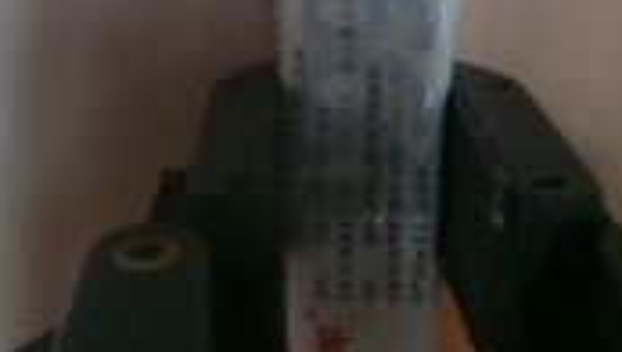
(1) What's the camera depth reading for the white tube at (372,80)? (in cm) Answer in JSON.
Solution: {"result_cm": 9.0}
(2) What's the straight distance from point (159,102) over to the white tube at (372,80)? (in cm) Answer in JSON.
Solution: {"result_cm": 3.6}
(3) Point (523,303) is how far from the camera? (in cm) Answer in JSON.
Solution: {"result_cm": 7.9}
